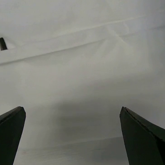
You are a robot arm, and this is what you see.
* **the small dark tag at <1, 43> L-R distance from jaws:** Left: 0.088 m
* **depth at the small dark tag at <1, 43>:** 0.213 m
